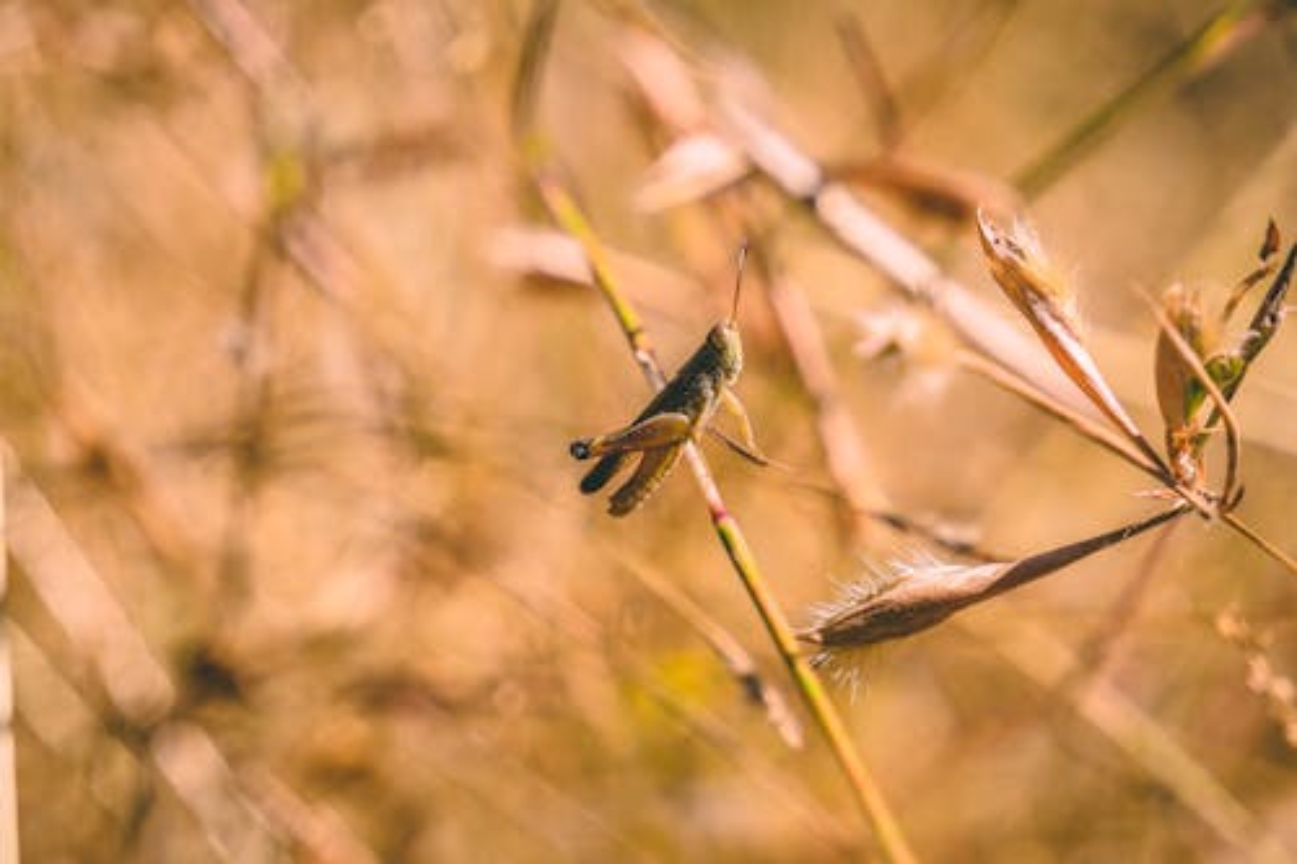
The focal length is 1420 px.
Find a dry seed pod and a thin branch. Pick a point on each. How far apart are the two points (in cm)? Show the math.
Dry seed pod: pixel (1054, 317), depth ≈ 10.7 cm
Thin branch: pixel (737, 538), depth ≈ 11.1 cm
Difference in the image plane ≈ 2.9 cm
Depth difference = 11.1 - 10.7 = 0.4 cm
Straight-line distance = √(difference in the image plane² + depth difference²) = √(2.9² + 0.4²) = 2.9 cm
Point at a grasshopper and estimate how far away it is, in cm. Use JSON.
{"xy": [675, 419], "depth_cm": 10.4}
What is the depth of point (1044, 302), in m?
0.107
